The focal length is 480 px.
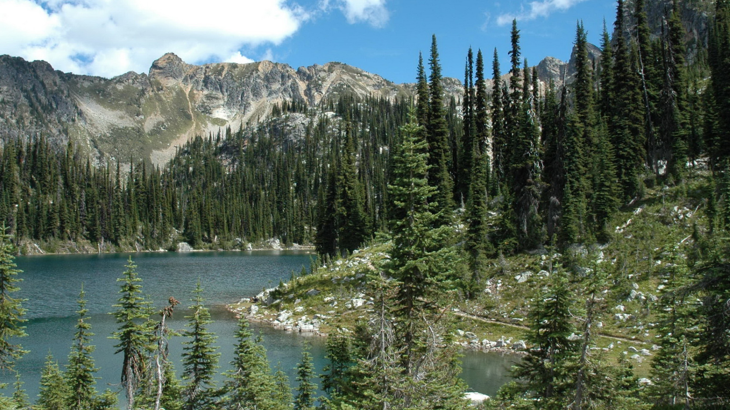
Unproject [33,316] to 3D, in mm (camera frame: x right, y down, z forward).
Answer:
(-36657, 12313, 52280)

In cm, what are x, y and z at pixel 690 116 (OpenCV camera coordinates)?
(3572, -978, 5316)

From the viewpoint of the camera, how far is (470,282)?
44.8 m

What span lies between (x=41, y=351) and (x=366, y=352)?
36850mm

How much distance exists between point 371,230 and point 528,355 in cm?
5786

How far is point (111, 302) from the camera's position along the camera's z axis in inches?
2368

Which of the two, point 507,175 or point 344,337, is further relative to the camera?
point 507,175

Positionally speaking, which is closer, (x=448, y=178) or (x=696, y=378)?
(x=696, y=378)

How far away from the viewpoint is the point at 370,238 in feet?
223

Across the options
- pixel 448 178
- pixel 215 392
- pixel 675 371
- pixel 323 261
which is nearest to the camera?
pixel 675 371

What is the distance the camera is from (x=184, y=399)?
2073cm

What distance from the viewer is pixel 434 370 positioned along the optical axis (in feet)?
46.6

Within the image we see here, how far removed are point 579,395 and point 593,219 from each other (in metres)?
38.0

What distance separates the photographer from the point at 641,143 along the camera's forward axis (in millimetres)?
50949

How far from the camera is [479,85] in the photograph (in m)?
65.0

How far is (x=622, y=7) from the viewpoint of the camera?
62201 millimetres

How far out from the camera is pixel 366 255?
187 feet

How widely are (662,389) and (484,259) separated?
1202 inches

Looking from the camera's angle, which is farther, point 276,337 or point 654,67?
point 654,67

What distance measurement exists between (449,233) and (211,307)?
46.1m

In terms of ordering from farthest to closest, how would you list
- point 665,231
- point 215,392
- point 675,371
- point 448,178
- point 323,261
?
point 323,261, point 448,178, point 665,231, point 215,392, point 675,371

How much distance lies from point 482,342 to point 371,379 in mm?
26834

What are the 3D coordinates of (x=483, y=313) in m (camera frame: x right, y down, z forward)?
(10.44, 9.53, 42.76)
